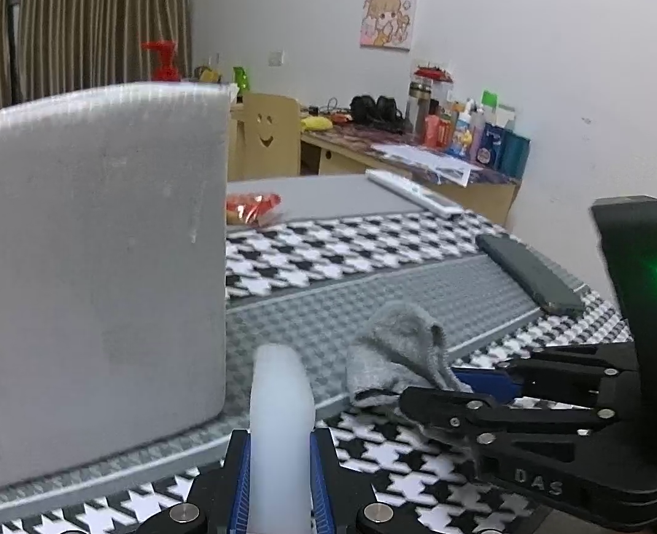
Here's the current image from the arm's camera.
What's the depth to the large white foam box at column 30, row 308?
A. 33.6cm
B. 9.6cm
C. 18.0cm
B.

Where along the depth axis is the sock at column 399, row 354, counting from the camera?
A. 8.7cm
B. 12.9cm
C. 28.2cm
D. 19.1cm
D.

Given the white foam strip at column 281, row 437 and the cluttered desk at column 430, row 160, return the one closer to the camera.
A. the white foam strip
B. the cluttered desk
A.

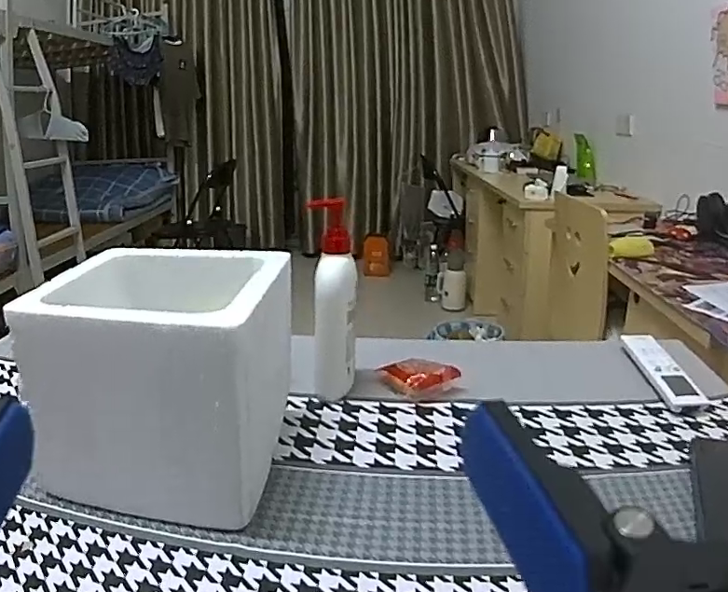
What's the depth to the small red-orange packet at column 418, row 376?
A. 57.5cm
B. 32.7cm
A.

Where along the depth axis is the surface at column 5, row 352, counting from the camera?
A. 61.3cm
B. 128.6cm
A.

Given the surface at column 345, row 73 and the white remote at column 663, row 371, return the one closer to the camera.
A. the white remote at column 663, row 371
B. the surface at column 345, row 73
A.

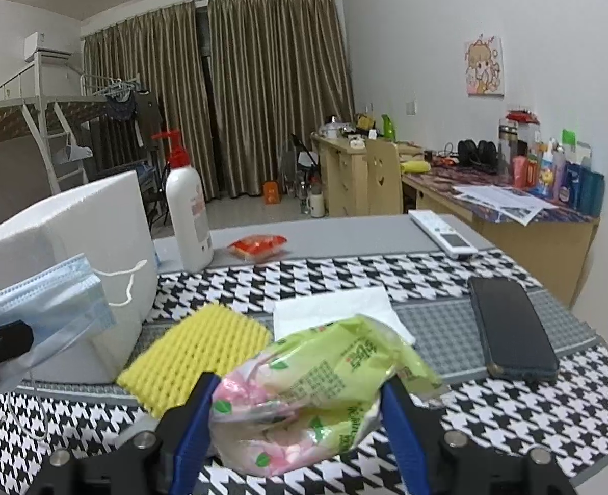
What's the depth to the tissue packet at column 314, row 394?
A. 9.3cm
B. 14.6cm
A.

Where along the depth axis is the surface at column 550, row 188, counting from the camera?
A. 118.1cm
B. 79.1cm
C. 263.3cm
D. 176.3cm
B.

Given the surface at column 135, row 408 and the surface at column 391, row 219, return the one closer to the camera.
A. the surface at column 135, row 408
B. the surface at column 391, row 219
A.

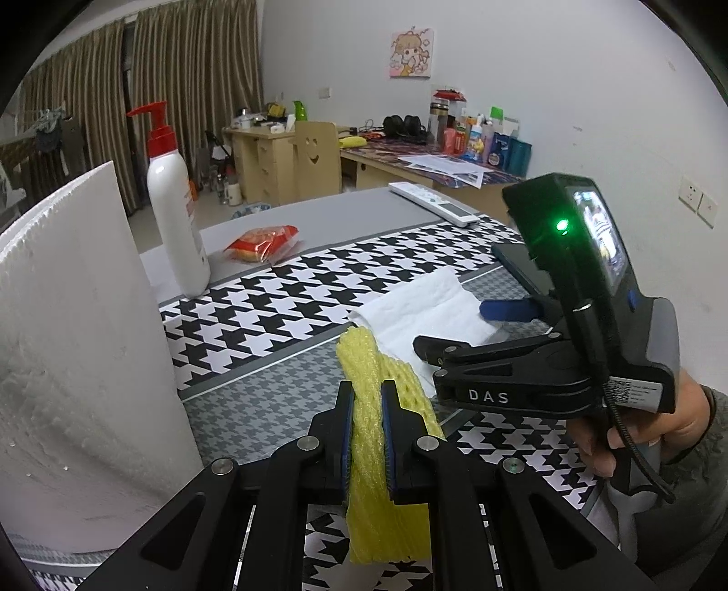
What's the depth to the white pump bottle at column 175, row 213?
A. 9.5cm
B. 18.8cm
B.

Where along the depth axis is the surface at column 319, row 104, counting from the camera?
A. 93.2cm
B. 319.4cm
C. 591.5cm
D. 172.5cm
D.

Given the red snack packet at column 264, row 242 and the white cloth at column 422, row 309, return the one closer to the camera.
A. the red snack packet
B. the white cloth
B.

